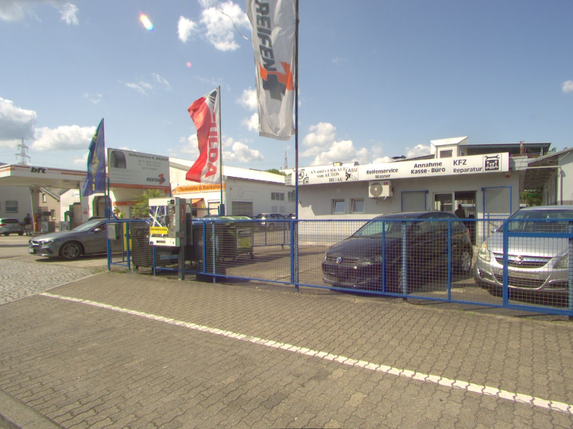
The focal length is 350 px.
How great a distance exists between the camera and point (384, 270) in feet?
17.4

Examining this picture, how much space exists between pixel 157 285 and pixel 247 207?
25581 mm

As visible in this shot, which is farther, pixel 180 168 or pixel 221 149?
pixel 180 168

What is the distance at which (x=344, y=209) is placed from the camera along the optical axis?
1764 centimetres

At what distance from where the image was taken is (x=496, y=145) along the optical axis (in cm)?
6723

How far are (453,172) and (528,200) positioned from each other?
182 ft

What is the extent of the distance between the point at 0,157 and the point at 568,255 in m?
76.5

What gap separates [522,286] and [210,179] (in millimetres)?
10499

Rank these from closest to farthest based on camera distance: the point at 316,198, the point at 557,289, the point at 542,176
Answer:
1. the point at 557,289
2. the point at 316,198
3. the point at 542,176

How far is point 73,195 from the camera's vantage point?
45.7 m

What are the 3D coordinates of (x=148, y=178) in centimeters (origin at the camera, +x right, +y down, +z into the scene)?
(-409, -102, 1074)

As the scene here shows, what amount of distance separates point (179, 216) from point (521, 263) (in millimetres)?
6386

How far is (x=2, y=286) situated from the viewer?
787 cm

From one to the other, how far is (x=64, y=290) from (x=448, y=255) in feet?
23.9

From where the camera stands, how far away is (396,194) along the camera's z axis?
14.6m

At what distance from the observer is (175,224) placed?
7.67 metres

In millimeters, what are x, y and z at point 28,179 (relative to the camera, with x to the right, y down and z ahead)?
(-20114, -2611, 29006)

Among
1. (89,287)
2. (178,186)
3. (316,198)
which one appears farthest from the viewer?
(178,186)

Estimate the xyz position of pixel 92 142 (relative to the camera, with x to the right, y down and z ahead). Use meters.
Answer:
(-9.11, -3.28, 17.29)

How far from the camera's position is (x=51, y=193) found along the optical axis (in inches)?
2698

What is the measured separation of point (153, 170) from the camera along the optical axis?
428 inches

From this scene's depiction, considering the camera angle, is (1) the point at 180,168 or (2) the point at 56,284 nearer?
(2) the point at 56,284

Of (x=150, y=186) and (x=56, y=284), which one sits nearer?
(x=56, y=284)
